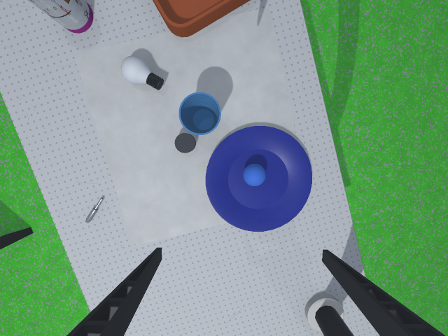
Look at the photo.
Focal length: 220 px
The plate @ (277,186) closer than the bulb @ (139,72)?
Options: No | Yes
=> No
Estimate the camera's range to the plug @ (94,211).
Options: 0.508 metres | 0.272 metres | 0.145 metres
=> 0.508 metres
Note to self: check how much farther pixel (388,124) is from the camera than pixel (224,297).
Options: 1.596 metres | 3.153 metres | 0.808 metres | 6.226 metres
=> 0.808 metres
